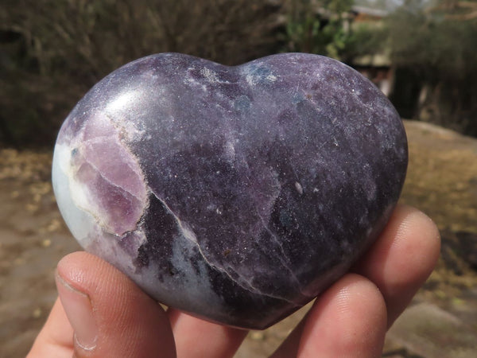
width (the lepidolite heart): 3.0 inches
